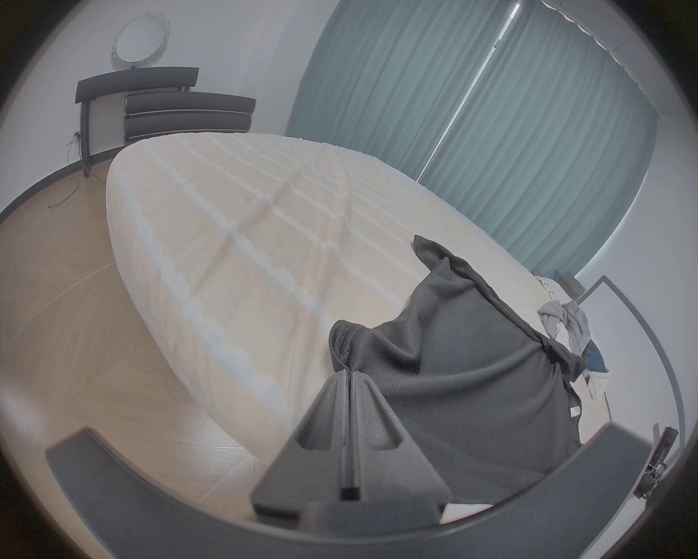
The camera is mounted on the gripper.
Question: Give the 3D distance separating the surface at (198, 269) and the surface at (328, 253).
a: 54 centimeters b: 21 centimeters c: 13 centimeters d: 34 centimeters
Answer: c: 13 centimeters

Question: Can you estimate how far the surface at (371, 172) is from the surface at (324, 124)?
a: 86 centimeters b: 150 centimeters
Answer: b: 150 centimeters

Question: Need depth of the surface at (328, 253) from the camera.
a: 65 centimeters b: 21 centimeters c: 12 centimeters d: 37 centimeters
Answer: b: 21 centimeters

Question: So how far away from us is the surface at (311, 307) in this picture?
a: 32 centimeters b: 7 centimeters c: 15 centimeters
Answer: c: 15 centimeters

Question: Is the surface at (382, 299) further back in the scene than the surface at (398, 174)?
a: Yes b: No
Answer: b: No

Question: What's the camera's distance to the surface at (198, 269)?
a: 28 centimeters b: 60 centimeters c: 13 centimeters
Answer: c: 13 centimeters

